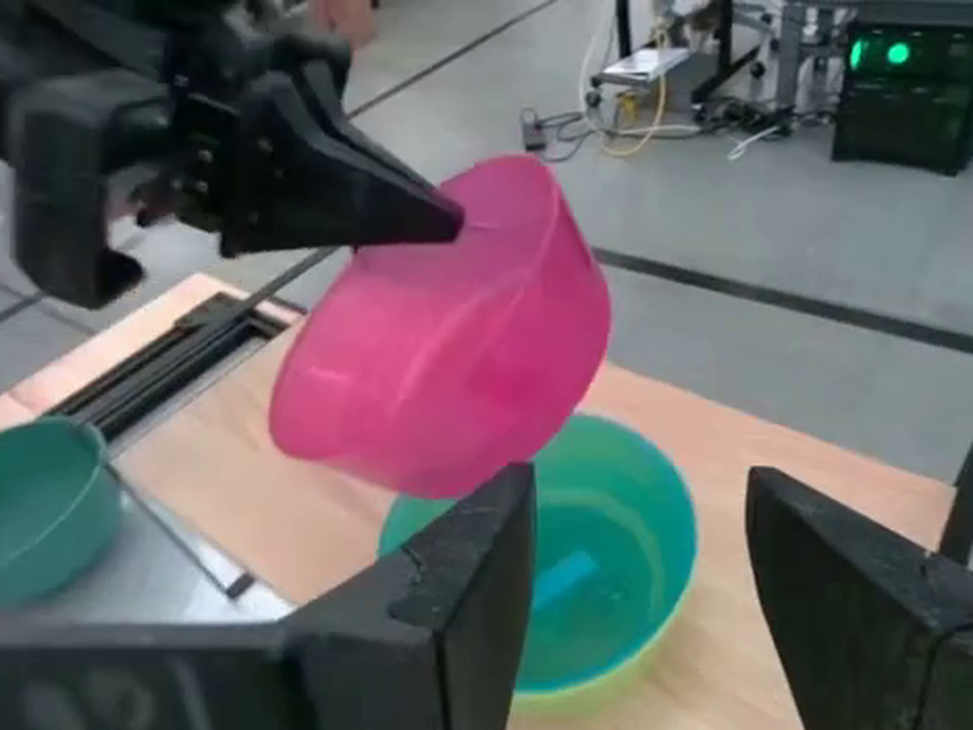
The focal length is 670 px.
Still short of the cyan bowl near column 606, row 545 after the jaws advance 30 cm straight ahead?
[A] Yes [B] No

B

